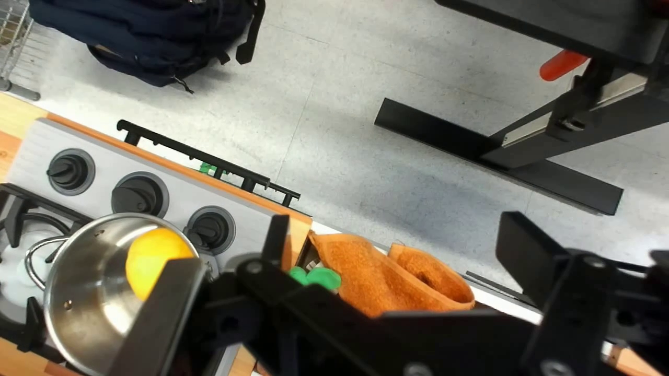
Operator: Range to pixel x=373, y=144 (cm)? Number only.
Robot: 100.9
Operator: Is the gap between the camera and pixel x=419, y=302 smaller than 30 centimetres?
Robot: no
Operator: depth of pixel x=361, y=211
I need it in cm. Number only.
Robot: 98.8
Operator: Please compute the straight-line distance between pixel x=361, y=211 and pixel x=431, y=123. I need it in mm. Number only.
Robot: 294
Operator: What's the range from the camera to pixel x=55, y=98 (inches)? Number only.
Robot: 42.2
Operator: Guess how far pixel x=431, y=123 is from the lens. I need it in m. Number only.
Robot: 1.003
